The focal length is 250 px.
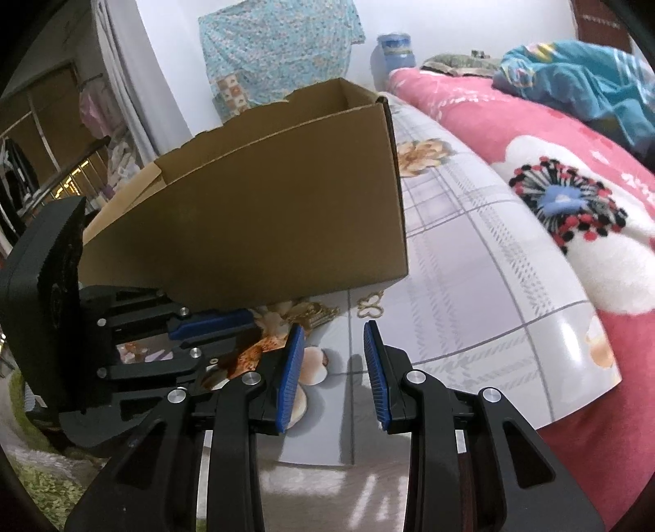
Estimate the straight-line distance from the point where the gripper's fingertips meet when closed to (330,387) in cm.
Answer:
3.0

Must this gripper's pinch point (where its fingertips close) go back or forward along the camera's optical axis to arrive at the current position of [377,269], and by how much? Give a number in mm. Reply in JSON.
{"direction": "forward", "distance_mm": 29}

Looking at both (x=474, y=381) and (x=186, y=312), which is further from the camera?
(x=186, y=312)

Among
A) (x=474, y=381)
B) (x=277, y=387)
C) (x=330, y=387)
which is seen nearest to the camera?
(x=277, y=387)

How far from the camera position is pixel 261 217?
4.80 inches

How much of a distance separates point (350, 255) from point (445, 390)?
9.5cm

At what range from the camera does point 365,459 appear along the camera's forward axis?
98mm

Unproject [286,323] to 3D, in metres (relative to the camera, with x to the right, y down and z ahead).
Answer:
(-0.034, 0.037, 0.168)

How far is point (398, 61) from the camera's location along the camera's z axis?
1322mm

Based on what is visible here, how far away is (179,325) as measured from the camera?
136 millimetres

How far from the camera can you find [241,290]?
0.546ft

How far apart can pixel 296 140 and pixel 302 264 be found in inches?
2.98

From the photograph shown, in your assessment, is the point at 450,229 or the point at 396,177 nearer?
the point at 396,177

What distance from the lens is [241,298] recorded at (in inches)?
6.84

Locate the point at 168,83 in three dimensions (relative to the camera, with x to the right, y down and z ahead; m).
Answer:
(-1.173, -1.308, 1.098)

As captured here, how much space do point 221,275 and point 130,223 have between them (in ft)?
0.230

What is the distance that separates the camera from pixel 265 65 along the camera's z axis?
1496 mm

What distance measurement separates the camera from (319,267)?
0.153m

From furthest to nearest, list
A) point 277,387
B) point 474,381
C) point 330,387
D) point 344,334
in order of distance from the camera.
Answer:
point 344,334 > point 330,387 > point 474,381 > point 277,387

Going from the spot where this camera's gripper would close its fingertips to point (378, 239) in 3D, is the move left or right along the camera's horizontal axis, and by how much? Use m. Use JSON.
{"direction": "right", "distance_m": 0.022}

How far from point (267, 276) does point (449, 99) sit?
43.9 cm

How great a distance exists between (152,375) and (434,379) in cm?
13.3

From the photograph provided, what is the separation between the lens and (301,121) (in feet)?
0.882

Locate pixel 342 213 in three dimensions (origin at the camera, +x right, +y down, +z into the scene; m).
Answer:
(0.004, -0.028, 0.125)

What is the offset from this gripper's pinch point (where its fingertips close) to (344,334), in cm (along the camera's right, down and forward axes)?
(0.4, 0.4, 2.2)

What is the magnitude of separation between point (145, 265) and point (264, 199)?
10.5 cm

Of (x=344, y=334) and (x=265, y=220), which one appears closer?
(x=265, y=220)
